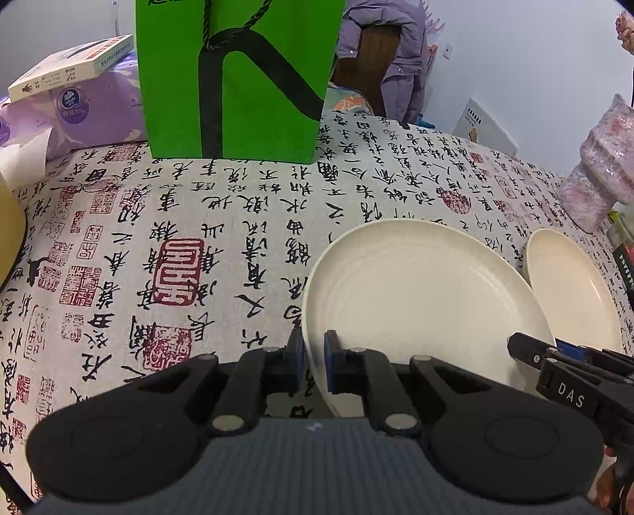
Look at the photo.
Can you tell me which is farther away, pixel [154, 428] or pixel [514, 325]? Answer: pixel [514, 325]
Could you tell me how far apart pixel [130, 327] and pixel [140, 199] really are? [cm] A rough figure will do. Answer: 12
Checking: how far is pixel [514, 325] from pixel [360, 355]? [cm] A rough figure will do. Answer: 17
